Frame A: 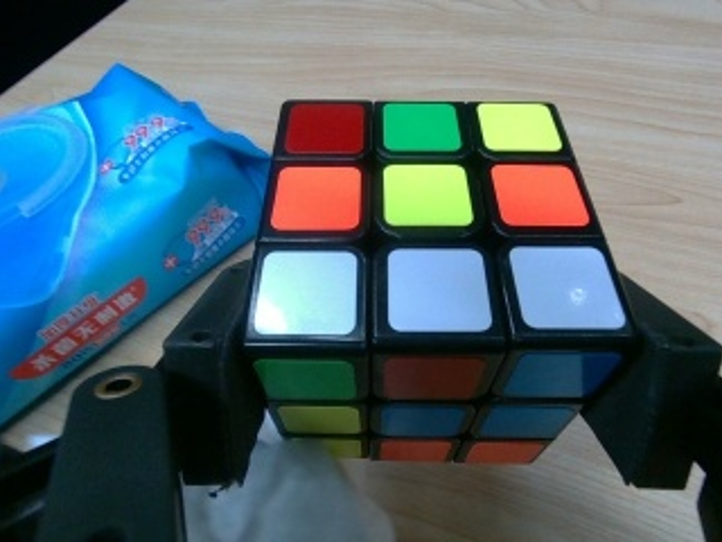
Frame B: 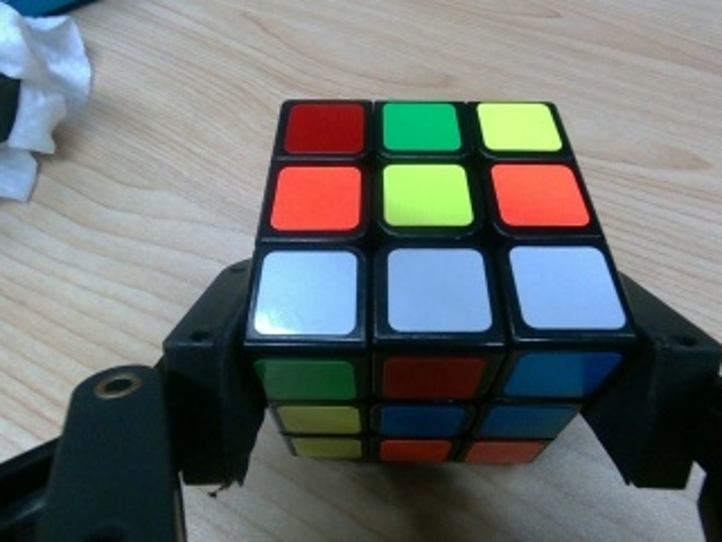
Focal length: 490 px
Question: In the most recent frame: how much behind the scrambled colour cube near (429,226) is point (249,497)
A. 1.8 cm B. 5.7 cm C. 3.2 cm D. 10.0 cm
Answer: C

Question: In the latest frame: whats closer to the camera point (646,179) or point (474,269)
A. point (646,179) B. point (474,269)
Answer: B

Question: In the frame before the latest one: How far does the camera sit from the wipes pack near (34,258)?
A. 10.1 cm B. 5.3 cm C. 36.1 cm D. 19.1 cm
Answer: D

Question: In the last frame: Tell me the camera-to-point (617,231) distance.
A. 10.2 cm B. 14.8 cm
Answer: B

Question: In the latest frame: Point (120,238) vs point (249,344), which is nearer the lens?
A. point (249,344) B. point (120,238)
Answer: A

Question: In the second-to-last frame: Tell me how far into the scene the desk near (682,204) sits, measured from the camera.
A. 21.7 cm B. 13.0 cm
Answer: A

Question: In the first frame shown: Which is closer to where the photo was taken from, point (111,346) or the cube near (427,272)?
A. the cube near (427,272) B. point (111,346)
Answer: A

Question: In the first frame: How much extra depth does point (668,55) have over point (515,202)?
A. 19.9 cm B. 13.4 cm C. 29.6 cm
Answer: A

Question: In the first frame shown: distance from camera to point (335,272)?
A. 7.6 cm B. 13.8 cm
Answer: A

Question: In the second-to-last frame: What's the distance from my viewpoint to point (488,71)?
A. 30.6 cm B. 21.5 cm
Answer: A

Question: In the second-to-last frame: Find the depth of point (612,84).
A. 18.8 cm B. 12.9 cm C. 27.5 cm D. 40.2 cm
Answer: C

